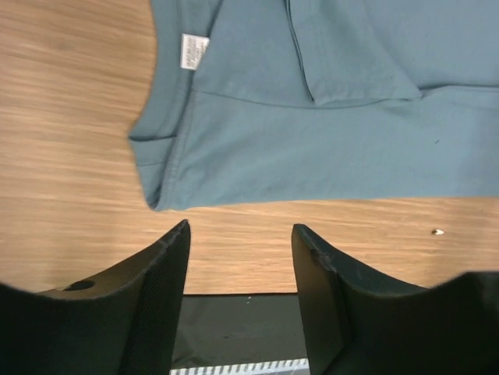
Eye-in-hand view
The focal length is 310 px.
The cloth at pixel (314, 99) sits seven inches from the gripper's fingertips.
